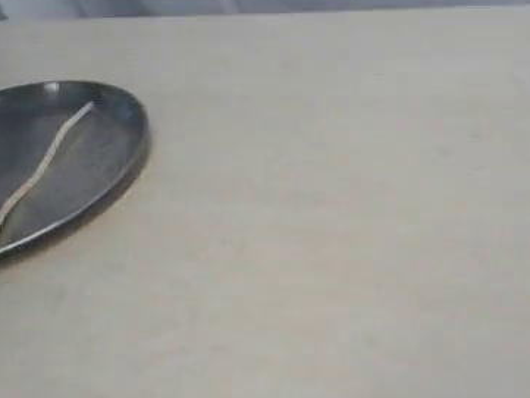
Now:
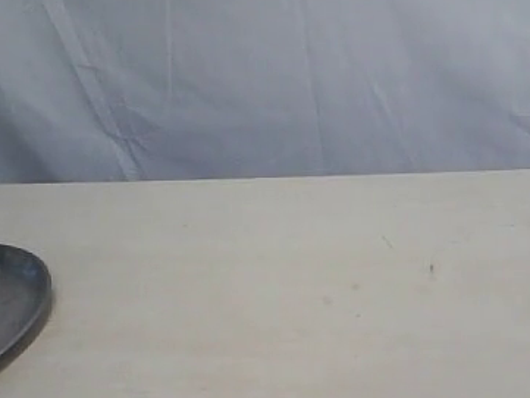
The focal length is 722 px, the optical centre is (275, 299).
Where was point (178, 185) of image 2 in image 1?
[281, 19]
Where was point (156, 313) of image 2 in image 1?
[255, 160]
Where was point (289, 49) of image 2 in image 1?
out of view
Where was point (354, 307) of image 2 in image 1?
[475, 159]
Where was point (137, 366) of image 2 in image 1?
[235, 216]
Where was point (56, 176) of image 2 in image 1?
[152, 11]
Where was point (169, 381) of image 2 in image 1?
[269, 233]
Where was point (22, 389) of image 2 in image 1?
[120, 235]
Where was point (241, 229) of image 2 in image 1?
[349, 69]
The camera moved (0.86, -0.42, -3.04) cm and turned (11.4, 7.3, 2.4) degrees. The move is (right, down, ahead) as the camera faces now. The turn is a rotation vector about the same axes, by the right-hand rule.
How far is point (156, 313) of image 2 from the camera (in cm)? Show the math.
In image 1: (255, 160)
Lens distortion: small
With the camera's turn undone = (255, 160) rotated by (-11.4, -7.3, -2.4) degrees = (160, 308)
Parallax in y = 308 - 313 = -5 px, too small to triangulate
Estimated depth ≈ 53.5 cm
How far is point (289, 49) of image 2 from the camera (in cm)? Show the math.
In image 1: out of view, so can't triangulate
Estimated depth ≈ 78.6 cm
